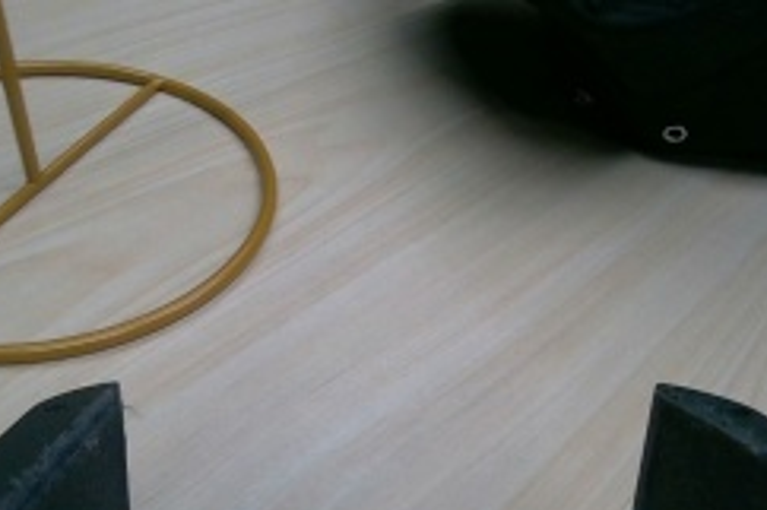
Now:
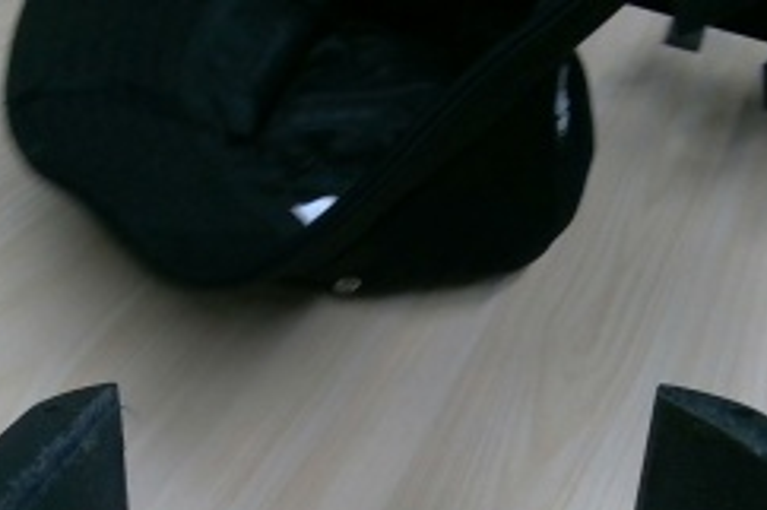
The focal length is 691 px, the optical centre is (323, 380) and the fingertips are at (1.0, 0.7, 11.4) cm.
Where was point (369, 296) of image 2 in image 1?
[680, 161]
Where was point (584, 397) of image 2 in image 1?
out of view
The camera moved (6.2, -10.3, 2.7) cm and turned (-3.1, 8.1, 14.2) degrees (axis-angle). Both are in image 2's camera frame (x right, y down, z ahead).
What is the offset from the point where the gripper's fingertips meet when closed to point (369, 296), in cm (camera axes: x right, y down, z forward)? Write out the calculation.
Match in image 1: (680, 161)
Lens distortion: small
Without the rotation = (680, 161) rotated by (3.1, -8.1, -14.2) degrees = (506, 65)
Shift in y = 65 - 296 = -231 px
Pixels from centre = 65 - 380 = -315 px
Depth = (focal length * move down - pixels from centre * move ahead) / shift = (691 * (-10.3) - (-315) * 2.7) / (-231) = (-7117.3 - (-850.5)) / (-231) = -6266.8 / (-231) = 27.1 cm
Right of the camera = (x - centre x) * depth / focal length = (369 - 323) * 27.1 / 691 = 1.8 cm
Down from the camera = (y - centre y) * depth / focal length = (296 - 380) * 27.1 / 691 = -3.3 cm
Offset = (right, down, depth) - fingertips = (1.8, -3.3, 27.1) - (1.0, 0.7, 11.4) = (0.8, -4.0, 15.7) cm
Would the fingertips close on that exact spot? no
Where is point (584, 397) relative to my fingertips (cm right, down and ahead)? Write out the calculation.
Match in image 1: out of view, so can't triangulate
Depth by eye ~ 24.8 cm
Right of the camera = (x - centre x) * depth / focal length = (584 - 323) * 24.8 / 691 = 9.4 cm
Down from the camera = (y - centre y) * depth / focal length = (397 - 380) * 24.8 / 691 = 0.6 cm
Offset = (right, down, depth) - fingertips = (9.4, 0.6, 24.8) - (1.0, 0.7, 11.4) = (8.4, -0.1, 13.4) cm
Would the fingertips close on that exact spot? no
